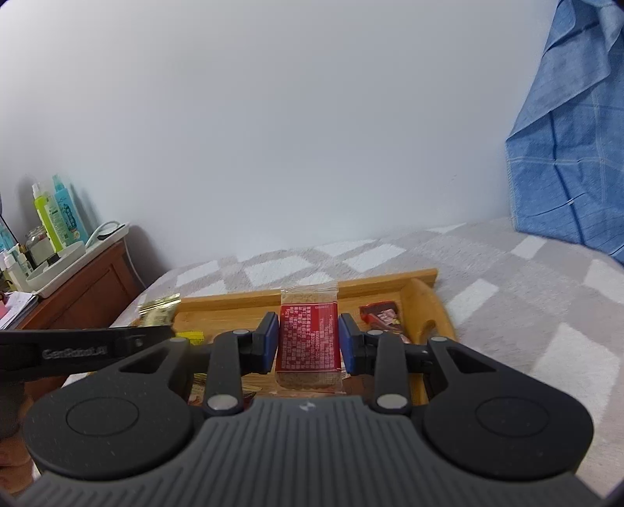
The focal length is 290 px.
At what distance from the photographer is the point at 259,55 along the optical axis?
0.413 m

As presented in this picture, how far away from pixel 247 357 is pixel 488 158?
510 mm

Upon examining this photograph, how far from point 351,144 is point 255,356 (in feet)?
1.429

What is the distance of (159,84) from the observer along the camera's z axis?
0.455 m

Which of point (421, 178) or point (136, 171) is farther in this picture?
point (136, 171)

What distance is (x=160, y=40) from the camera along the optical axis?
408 mm

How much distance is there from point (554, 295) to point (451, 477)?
0.309m

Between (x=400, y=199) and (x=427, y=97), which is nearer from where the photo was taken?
(x=427, y=97)

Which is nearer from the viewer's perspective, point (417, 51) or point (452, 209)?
point (417, 51)

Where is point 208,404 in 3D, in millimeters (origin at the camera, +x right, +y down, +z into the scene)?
(-22, 34, 55)

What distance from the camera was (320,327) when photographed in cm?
13.7

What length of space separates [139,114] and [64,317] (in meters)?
0.430

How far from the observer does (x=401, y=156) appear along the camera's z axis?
0.457 m

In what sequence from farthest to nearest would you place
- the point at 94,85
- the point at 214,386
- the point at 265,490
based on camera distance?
the point at 94,85 > the point at 214,386 > the point at 265,490

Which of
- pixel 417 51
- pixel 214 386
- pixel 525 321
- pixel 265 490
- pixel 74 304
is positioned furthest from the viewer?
pixel 74 304

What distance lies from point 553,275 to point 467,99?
1.021ft

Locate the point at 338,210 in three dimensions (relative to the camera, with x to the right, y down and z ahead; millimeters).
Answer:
(54, -68, 522)

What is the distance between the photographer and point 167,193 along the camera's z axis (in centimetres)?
56.6

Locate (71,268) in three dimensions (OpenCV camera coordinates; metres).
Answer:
(-0.453, 0.040, 0.420)

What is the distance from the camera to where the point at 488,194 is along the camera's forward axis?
45.2cm

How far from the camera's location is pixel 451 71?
371mm

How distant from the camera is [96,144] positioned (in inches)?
21.05

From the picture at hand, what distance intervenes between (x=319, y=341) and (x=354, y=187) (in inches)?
15.84
